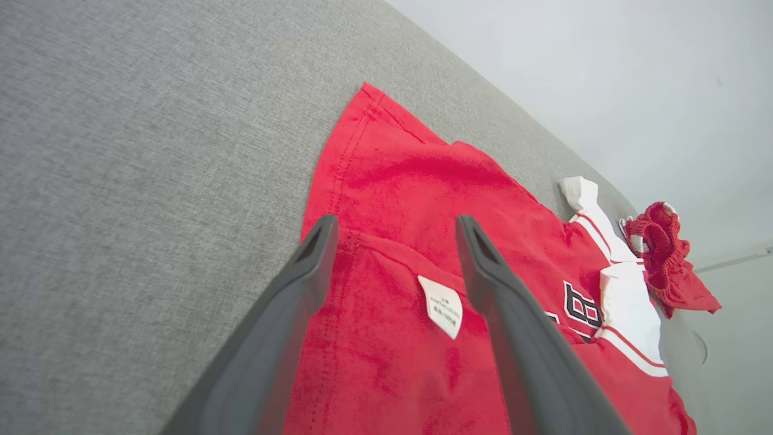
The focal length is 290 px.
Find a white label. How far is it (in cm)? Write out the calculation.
Pixel: (444, 302)
Opposite edges: (437, 283), (453, 338)
Span in the image = sqrt((453 - 437)^2 + (338 - 283)^2) = 57 px
Physical span ≈ 2.9 cm
Distance = focal length * physical span / span in the image = 290 * 2.9 / 57 = 14.8 cm
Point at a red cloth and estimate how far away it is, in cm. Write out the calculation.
Pixel: (674, 284)
Opposite edges: (645, 213), (691, 309)
Span in the image = sqrt((691 - 645)^2 + (309 - 213)^2) = 106 px
Physical span ≈ 13.9 cm
Distance = focal length * physical span / span in the image = 290 * 13.9 / 106 = 38.0 cm
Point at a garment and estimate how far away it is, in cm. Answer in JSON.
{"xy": [393, 379], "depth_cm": 13.5}
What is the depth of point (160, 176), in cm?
12.3
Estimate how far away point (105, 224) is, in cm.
10.8
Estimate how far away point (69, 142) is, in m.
0.11
